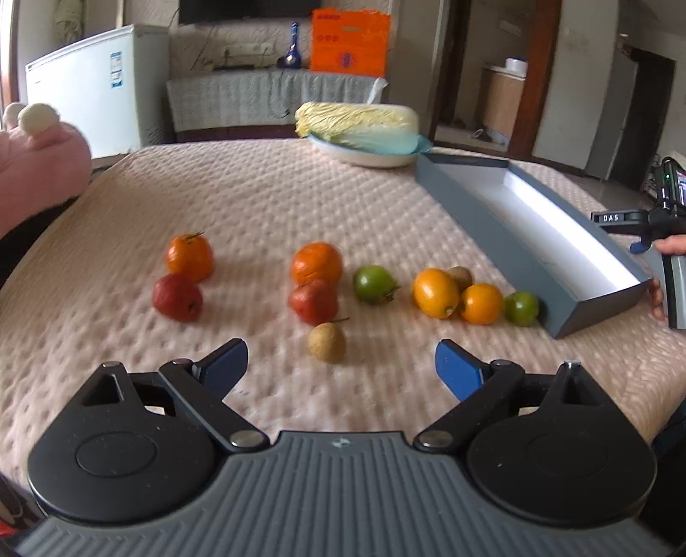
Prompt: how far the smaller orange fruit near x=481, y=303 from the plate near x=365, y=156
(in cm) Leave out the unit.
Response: 29.0

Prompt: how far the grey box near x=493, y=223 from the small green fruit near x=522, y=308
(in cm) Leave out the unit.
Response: 10.9

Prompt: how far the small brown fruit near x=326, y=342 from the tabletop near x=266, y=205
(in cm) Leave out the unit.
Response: 20.9

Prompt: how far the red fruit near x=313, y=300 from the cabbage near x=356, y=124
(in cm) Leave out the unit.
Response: 35.6

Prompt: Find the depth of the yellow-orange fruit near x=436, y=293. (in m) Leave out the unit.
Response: 0.216

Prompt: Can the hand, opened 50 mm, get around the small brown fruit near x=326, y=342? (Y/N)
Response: Y

